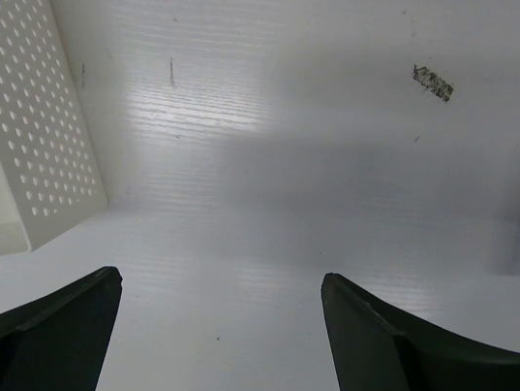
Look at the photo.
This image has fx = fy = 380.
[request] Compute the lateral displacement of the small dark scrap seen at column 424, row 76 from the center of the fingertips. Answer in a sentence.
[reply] To line the gripper up with the small dark scrap seen at column 424, row 76, it needs to move 0.129 m right.
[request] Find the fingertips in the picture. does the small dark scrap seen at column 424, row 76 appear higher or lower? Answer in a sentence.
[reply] The small dark scrap seen at column 424, row 76 is higher in the picture.
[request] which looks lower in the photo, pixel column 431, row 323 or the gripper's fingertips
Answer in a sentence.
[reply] In the photo, pixel column 431, row 323 appears lower than the gripper's fingertips.
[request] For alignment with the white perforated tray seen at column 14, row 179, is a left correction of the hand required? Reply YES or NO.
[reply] YES.
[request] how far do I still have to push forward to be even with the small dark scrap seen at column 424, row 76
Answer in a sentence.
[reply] To be level with the small dark scrap seen at column 424, row 76, the gripper must still advance 0.157 m.
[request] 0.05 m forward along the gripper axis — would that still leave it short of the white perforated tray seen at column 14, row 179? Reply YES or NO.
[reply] YES.
